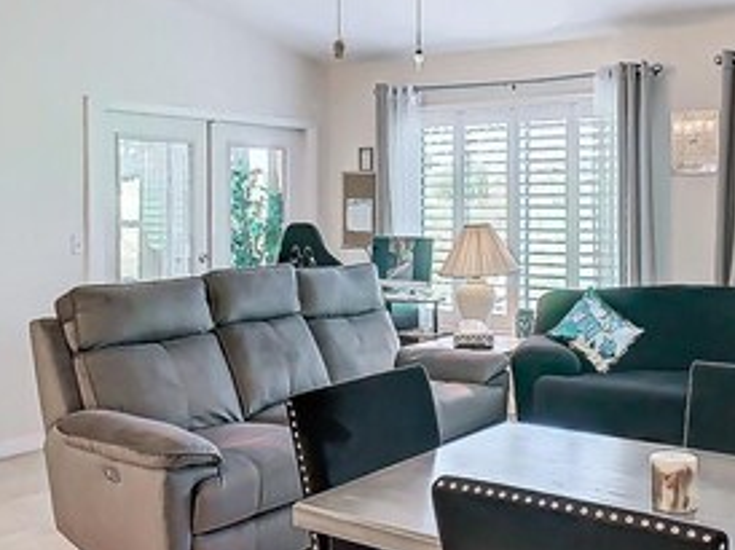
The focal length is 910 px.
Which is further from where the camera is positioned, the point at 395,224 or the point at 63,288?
the point at 395,224

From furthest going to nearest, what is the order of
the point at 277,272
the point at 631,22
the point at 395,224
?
the point at 395,224, the point at 631,22, the point at 277,272

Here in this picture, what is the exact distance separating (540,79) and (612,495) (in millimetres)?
4551

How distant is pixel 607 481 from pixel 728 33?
4001 millimetres

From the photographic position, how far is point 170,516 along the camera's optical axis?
3241 millimetres

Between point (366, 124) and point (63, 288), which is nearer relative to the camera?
point (63, 288)

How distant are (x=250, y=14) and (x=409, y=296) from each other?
2.17m

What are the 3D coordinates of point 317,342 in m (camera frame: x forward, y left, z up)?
(4.66, 0.23, -0.33)

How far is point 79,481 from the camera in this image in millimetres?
3558

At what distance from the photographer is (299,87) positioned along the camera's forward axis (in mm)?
6871

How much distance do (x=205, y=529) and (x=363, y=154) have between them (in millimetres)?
4089

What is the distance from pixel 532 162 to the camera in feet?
20.1

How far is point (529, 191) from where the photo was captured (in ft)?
20.2

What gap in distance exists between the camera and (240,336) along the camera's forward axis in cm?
427

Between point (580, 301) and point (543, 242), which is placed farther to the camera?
point (543, 242)

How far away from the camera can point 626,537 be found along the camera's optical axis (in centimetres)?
121

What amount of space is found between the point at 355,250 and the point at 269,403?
2892 millimetres

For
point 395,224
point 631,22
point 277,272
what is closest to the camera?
point 277,272

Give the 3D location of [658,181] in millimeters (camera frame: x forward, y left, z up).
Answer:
(5413, -1799, 582)

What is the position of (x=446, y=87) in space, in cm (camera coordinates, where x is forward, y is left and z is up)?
(650, -59, 137)

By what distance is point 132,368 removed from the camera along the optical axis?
381 centimetres

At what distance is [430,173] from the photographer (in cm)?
667

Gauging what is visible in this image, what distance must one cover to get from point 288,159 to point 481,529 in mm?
5749
